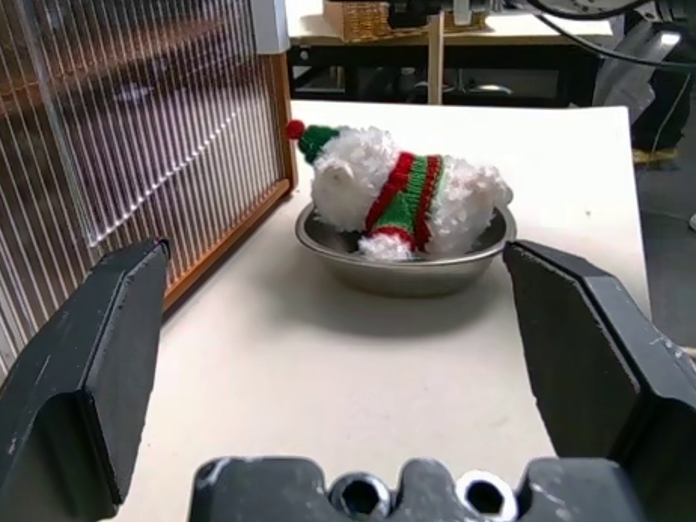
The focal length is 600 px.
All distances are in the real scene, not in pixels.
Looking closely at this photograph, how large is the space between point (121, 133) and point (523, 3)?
0.285 m

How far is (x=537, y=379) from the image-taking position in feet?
0.335

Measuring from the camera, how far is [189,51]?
36.9 centimetres

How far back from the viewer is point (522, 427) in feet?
0.969

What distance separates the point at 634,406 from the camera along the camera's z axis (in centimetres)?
7.3

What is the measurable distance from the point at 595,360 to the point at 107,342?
0.063m

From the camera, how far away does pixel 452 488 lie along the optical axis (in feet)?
0.209

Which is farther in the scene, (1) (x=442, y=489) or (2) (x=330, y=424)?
(2) (x=330, y=424)

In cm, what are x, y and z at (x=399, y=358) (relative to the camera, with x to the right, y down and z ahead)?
(2.9, 5.7, 35.0)

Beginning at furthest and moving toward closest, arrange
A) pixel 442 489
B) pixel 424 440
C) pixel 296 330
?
pixel 296 330
pixel 424 440
pixel 442 489

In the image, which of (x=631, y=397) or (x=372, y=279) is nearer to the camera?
(x=631, y=397)

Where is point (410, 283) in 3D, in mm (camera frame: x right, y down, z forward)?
(39, 14, 382)

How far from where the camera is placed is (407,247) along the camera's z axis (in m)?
0.379

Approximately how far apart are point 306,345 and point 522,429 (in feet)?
0.440

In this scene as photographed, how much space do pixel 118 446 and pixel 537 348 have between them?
0.067 m

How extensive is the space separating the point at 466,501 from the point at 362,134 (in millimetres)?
355

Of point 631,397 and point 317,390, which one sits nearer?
point 631,397

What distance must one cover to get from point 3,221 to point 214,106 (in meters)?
0.182

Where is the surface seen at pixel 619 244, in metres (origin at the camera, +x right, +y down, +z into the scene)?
(0.194, -0.012, 0.441)

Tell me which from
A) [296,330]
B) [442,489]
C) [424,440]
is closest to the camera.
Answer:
[442,489]

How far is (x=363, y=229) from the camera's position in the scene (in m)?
0.403

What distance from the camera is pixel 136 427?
0.273ft

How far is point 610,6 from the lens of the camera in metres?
0.383
